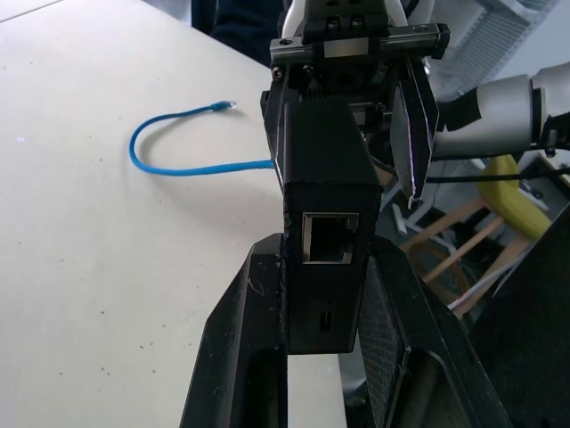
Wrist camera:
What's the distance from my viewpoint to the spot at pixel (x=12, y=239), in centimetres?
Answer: 20.8 cm
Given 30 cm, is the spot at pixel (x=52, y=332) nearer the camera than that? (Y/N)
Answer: Y
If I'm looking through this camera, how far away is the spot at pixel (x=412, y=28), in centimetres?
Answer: 15.0 cm
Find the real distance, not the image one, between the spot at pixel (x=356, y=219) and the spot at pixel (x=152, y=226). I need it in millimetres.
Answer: 217 mm
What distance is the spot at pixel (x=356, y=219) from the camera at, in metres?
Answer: 0.077 m
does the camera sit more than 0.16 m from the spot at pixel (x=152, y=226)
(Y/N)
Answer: Y
